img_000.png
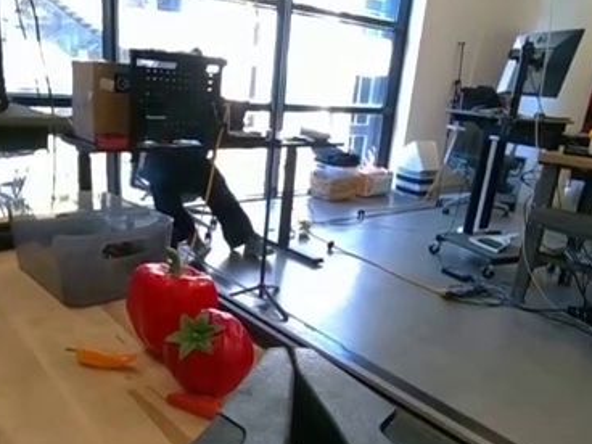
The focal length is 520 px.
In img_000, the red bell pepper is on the left.
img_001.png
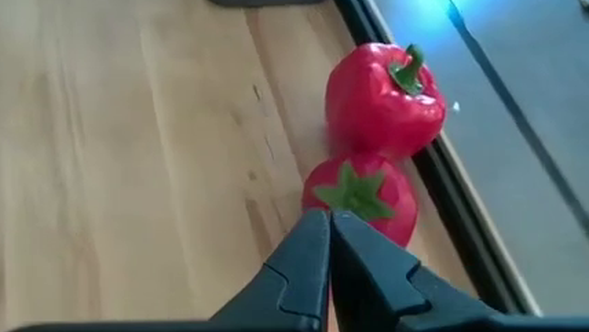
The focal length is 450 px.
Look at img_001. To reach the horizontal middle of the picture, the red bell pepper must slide left.
